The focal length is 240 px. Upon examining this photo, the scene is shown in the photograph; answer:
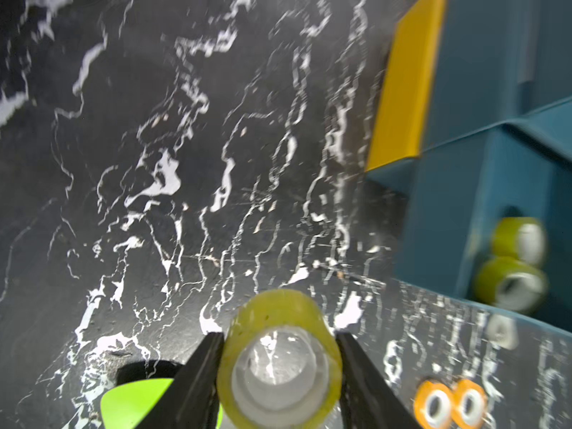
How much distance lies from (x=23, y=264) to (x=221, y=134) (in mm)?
188

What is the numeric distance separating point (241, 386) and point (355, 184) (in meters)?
0.247

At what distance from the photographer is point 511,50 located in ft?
0.543

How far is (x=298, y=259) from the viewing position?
0.259 metres

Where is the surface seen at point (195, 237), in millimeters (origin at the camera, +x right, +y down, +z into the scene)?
(-86, 20, 226)

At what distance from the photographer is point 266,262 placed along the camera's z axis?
24.7 centimetres

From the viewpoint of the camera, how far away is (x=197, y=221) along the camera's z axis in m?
0.228

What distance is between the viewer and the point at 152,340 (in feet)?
0.690

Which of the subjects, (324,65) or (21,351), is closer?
(21,351)

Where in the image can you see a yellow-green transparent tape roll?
(280, 361)

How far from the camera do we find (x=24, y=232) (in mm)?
185

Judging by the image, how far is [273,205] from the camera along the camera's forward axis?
253 millimetres

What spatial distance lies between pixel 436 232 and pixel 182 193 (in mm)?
216

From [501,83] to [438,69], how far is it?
0.231 feet

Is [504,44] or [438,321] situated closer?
[504,44]

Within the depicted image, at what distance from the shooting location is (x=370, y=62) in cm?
30.7

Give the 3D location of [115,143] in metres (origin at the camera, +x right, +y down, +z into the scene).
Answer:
(-0.151, -0.059, 0.208)

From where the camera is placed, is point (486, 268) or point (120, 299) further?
point (486, 268)
